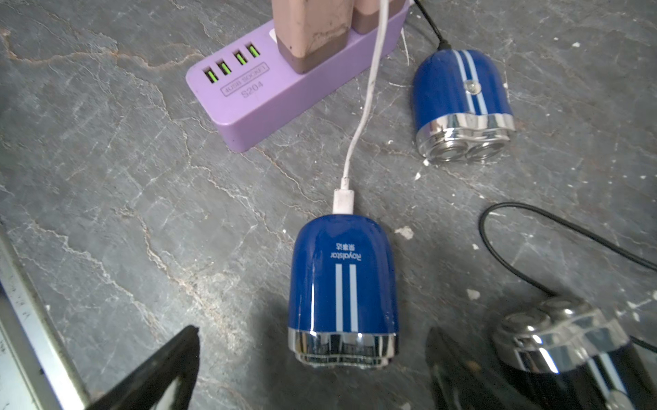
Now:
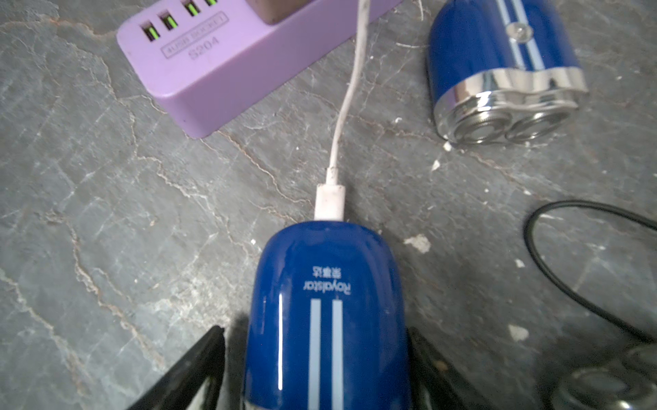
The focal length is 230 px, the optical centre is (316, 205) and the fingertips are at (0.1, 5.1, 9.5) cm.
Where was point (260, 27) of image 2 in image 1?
[293, 75]
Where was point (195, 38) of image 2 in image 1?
[245, 81]
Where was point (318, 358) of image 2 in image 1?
[341, 299]
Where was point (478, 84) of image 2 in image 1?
[445, 122]
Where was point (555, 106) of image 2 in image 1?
[495, 138]
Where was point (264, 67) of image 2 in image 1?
[293, 102]
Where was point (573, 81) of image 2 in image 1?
[506, 123]
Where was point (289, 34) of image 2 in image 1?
[313, 80]
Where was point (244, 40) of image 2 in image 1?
[282, 84]
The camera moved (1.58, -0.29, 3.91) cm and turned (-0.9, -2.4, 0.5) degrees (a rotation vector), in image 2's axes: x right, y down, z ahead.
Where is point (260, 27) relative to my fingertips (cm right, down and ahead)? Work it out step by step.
Same point in image 1: (293, 75)
Lens distortion: small
Corrected for the turn = (293, 75) rotated by (0.9, 2.4, -0.5) degrees = (301, 71)
Shift in y = 71 − 27 = 44 px
Pixels from centre = 71 − 205 = -134 px
Depth = (focal length × move down − pixels from centre × move ahead) ÷ shift = (230 × (-0.29) − (-134) × 3.91) ÷ 44 = (-66.7 − (-523.94)) ÷ 44 = 457.24 ÷ 44 = 10.4 cm
Right of the camera ≈ -2.5 cm
Down from the camera ≈ -7.5 cm
Offset = (right, down, depth) − fingertips = (-2.5, -7.5, 10.4) − (0.1, 5.1, 9.5) = (-2.6, -12.6, 0.9) cm
If I closed now, would that point be between the fingertips? no
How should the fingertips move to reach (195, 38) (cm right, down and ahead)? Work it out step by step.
Same point in image 1: (245, 81)
Lens distortion: small
Corrected for the turn = (245, 81) rotated by (0.9, 2.4, -0.5) degrees = (254, 78)
Shift in x = 254 − 195 = 59 px
Pixels from centre = 254 − 316 = -62 px
Depth = (focal length × move right − pixels from centre × move ahead) ÷ shift = (230 × 1.58 − (-62) × 3.91) ÷ 59 = (363.4 − (-242.42)) ÷ 59 = 605.82 ÷ 59 = 10.3 cm
Right of the camera ≈ -5.4 cm
Down from the camera ≈ -7.0 cm
Offset = (right, down, depth) − fingertips = (-5.4, -7.0, 10.3) − (0.1, 5.1, 9.5) = (-5.5, -12.1, 0.8) cm
If I closed now, would that point be between the fingertips? no
